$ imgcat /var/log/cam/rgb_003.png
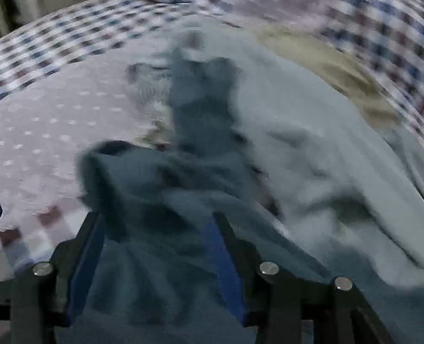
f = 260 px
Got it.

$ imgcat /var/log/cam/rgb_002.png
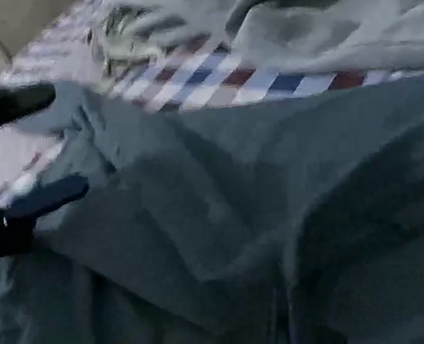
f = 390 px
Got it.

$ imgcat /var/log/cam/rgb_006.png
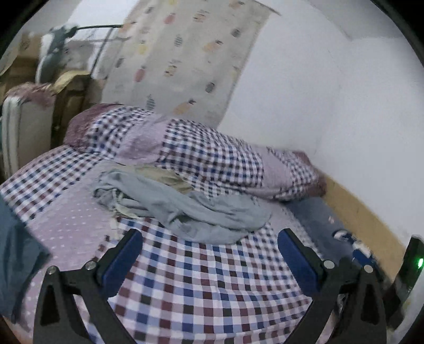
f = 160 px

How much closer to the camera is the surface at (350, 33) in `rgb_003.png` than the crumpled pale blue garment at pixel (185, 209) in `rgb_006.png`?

15.3 cm

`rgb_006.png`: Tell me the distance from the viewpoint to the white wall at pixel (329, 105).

about 125.3 cm

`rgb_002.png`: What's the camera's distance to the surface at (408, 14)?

about 23.8 cm

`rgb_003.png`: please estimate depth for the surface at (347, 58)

about 36.0 cm

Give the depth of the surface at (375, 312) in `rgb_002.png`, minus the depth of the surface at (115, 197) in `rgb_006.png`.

-36.2 cm

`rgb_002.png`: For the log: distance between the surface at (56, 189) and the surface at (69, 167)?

about 7.3 cm

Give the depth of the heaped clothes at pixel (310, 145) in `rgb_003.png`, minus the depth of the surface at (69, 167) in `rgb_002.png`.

-5.7 cm

